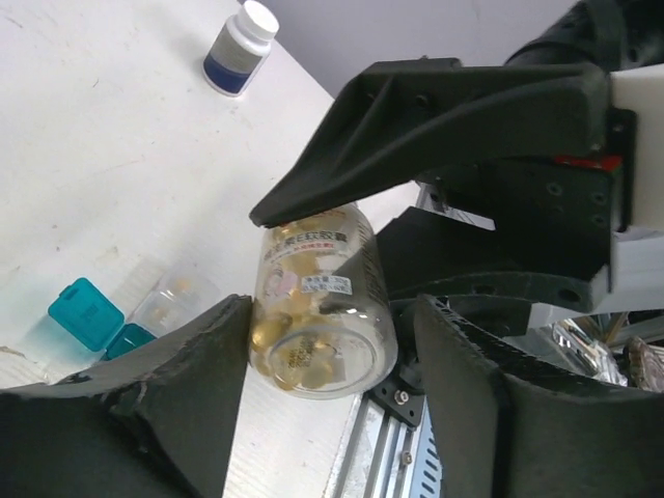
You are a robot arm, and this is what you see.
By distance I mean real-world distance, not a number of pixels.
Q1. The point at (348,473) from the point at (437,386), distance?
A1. About 0.262 metres.

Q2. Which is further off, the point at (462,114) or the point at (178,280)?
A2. The point at (178,280).

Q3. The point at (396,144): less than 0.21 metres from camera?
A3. Yes.

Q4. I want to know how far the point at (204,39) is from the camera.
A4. About 0.458 metres.

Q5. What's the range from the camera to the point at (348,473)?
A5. About 0.333 metres.

